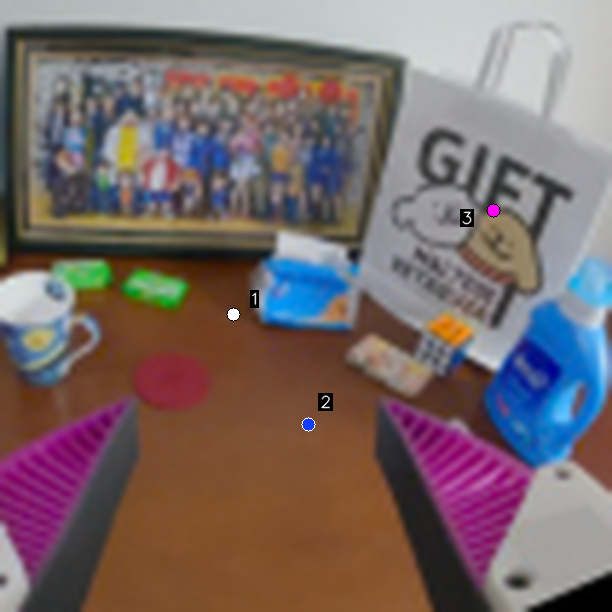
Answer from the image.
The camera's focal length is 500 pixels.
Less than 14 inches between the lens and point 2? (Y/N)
N.
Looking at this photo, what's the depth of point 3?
23.6 inches.
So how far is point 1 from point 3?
14.6 inches.
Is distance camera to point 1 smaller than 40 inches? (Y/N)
Y.
